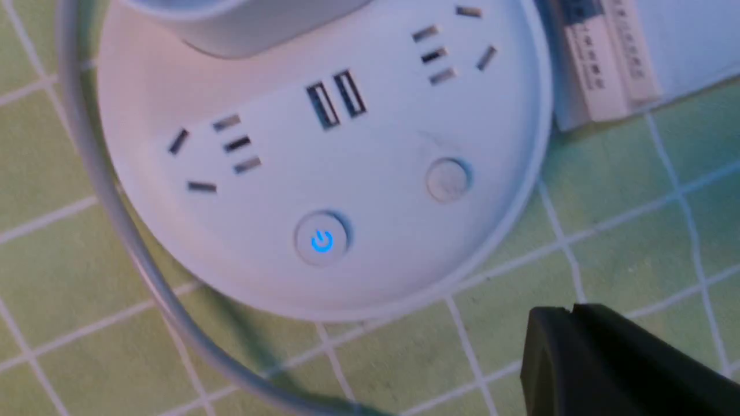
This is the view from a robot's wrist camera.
How far is the power button from where the picture was taken (cm)? Don't guess: give null if it isn't shown.
=> 15.5 cm or so.
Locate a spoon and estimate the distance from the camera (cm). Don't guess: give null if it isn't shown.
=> null
Tell me the distance between point (21, 337) and the plain round button near (447, 180). (Unit: cm)
Don't guess: give null if it isn't shown.
=> Around 15.7 cm.
